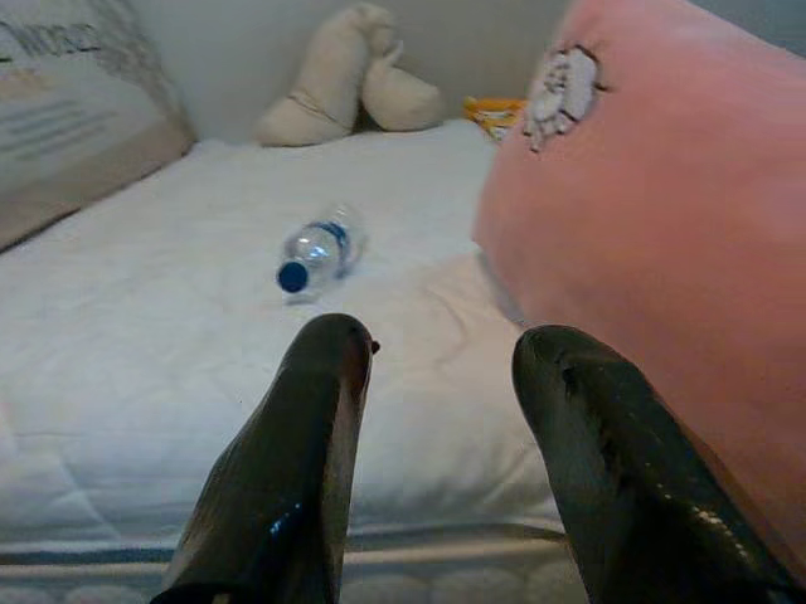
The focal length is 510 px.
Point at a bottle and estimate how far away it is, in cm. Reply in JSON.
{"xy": [323, 251], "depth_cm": 53.4}
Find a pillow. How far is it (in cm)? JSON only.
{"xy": [642, 217], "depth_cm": 28.9}
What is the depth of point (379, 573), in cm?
37.3
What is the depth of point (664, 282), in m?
0.275
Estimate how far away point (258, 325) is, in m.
0.489
